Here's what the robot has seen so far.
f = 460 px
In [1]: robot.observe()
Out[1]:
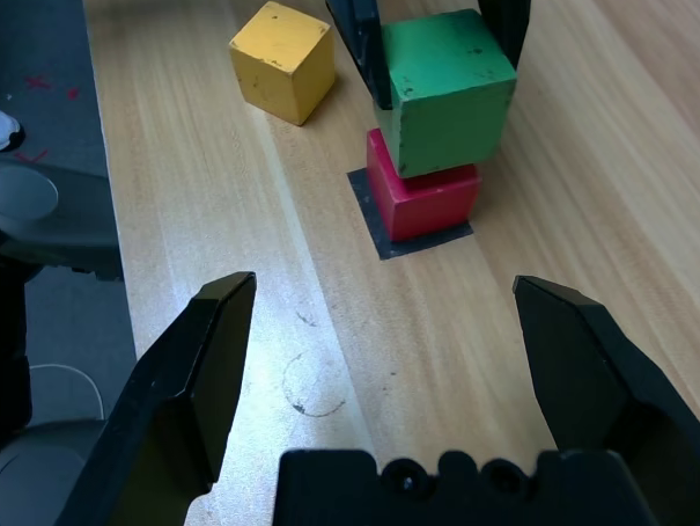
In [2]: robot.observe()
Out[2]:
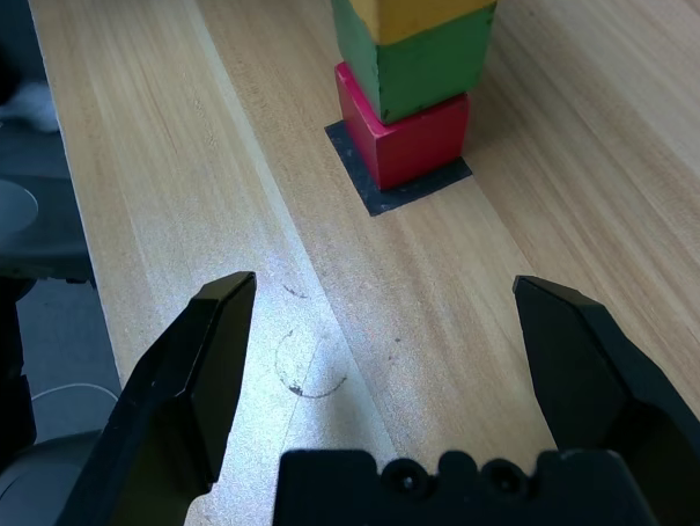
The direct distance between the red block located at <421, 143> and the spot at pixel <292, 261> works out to 73 mm.
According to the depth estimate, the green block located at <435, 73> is 158 mm from the camera.
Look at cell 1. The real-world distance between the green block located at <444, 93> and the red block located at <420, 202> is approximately 55 mm.
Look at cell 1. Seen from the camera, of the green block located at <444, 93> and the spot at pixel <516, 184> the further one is the spot at pixel <516, 184>.
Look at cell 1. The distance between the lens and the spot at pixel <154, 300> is 219 mm.
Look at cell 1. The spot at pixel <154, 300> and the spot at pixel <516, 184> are 194 mm apart.
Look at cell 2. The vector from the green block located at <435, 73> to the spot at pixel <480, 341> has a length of 99 mm.
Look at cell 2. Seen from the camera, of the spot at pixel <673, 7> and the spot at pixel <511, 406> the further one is the spot at pixel <673, 7>.
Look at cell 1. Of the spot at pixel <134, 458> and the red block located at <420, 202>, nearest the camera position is the spot at pixel <134, 458>.
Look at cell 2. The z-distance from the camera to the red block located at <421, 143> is 184 mm.
